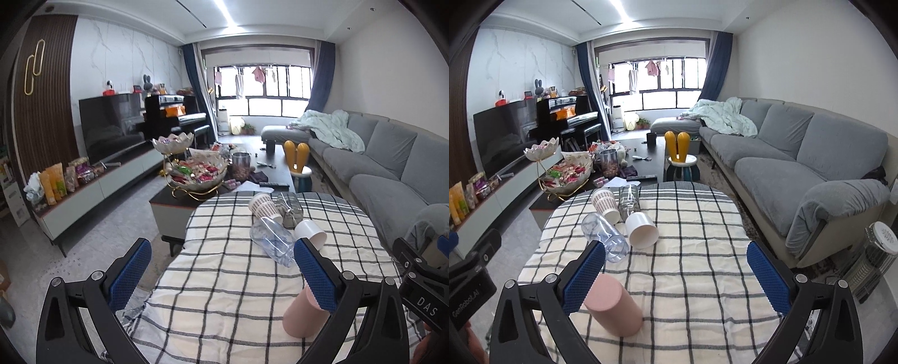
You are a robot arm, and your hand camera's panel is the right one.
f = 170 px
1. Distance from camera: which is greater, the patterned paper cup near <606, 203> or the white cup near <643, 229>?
patterned paper cup
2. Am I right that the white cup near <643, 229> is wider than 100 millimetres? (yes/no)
No
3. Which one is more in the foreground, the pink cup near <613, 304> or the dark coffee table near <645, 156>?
pink cup
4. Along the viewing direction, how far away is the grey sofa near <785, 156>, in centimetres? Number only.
124
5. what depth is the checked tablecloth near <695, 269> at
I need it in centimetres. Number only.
32
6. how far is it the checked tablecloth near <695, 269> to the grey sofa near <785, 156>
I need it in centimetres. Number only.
136
